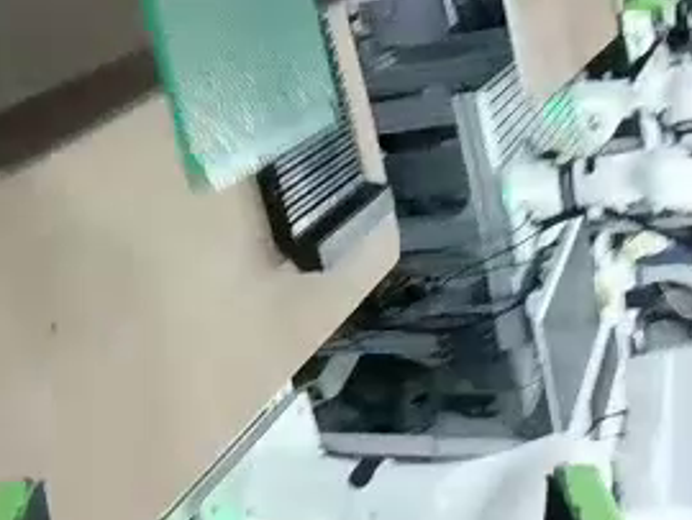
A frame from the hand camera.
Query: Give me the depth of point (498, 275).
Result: 2.00 meters.
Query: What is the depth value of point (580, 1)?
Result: 2.21 meters.
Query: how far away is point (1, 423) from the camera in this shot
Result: 0.57 meters.
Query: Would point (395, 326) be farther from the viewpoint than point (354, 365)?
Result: Nope.
